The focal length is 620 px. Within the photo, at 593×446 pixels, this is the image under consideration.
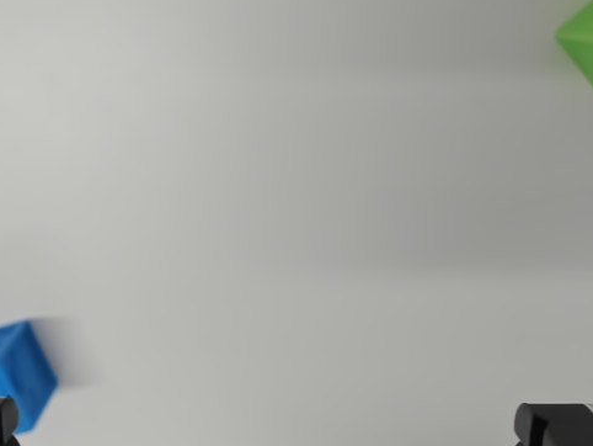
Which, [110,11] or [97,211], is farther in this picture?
[97,211]

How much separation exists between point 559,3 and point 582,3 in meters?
0.013

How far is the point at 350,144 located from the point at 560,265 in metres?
0.163

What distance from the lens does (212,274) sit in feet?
1.337

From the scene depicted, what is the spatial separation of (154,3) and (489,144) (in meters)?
0.214

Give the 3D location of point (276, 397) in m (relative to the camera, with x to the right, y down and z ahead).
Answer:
(-0.014, 0.124, 0.439)

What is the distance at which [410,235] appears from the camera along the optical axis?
1.330 ft

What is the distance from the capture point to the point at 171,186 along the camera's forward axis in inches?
15.27

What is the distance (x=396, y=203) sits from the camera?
1.308ft

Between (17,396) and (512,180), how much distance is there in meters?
0.332

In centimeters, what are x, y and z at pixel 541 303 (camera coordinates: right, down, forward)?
(16.5, 5.5, 42.5)

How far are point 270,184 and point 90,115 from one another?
0.377 feet

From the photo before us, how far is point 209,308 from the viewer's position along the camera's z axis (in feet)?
1.362

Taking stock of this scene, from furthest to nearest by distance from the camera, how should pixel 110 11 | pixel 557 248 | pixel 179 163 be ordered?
pixel 557 248, pixel 179 163, pixel 110 11

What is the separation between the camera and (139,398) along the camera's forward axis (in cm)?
43.5

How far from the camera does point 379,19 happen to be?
0.364 meters

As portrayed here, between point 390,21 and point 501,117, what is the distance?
89 millimetres

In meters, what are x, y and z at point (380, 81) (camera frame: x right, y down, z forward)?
(0.050, -0.083, 0.375)

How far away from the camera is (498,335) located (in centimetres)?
43.1

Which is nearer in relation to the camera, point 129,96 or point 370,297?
point 129,96

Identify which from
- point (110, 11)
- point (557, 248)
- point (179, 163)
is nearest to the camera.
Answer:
point (110, 11)

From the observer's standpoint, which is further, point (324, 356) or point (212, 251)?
point (324, 356)

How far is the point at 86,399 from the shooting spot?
1.422 ft
